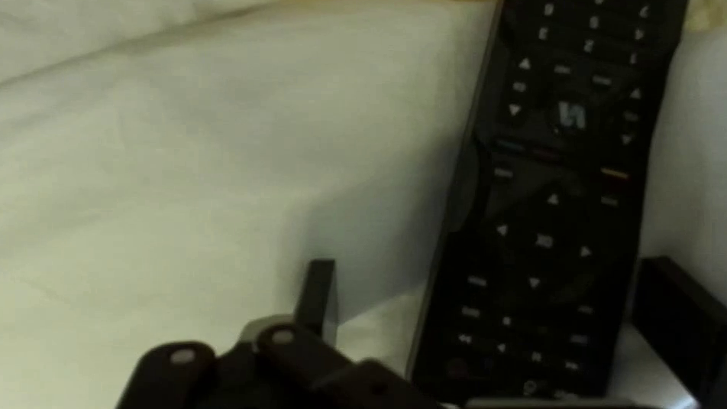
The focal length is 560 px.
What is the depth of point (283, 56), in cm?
15.6
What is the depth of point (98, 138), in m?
0.154
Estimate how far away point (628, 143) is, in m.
0.157
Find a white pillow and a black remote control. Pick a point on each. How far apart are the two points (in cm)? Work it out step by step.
White pillow: pixel (179, 124), depth ~ 15.4 cm
Black remote control: pixel (536, 254), depth ~ 15.3 cm
Gap in the image plane ~ 10.4 cm
Depth gap = 15.4 - 15.3 = 0.1 cm
Straight-line distance = sqrt(gap in the image plane**2 + depth gap**2) = sqrt(10.4**2 + 0.1**2) = 10.4 cm
